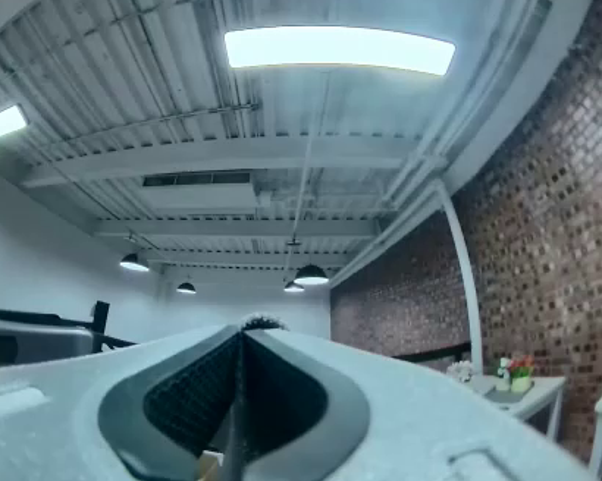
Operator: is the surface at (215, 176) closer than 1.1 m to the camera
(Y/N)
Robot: N
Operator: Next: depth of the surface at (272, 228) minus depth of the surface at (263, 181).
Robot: Along the optical axis, the surface at (272, 228) is offset behind the surface at (263, 181) by 1.1 m.
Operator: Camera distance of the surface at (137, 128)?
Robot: The camera depth at the surface at (137, 128) is 1.7 m.
